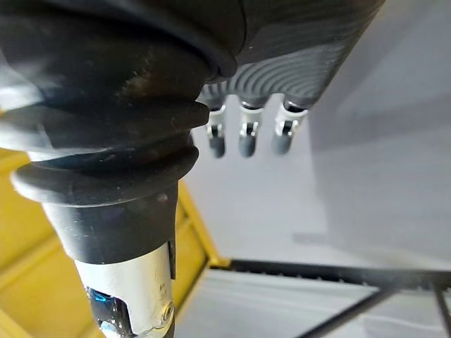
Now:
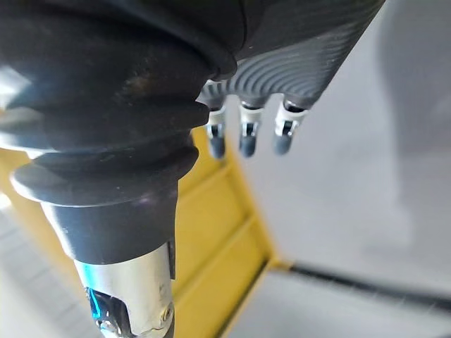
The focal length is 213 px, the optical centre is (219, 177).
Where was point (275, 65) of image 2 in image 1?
on the gripper
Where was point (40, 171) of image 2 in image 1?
on the gripper
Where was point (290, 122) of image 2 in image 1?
on the gripper
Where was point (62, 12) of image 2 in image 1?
on the gripper
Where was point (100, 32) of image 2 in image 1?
on the gripper
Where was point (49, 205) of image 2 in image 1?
on the gripper
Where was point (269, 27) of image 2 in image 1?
on the gripper
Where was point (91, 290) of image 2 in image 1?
on the gripper
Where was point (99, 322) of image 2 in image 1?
on the gripper
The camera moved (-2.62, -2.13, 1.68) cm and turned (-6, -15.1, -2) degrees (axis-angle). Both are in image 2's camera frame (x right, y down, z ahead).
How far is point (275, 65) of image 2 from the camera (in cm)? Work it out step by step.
Same point in image 1: it moves with the camera, so can't triangulate
Depth ~ 8.2 cm
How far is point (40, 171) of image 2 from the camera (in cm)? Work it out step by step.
Same point in image 1: it moves with the camera, so can't triangulate
Depth ~ 5.3 cm
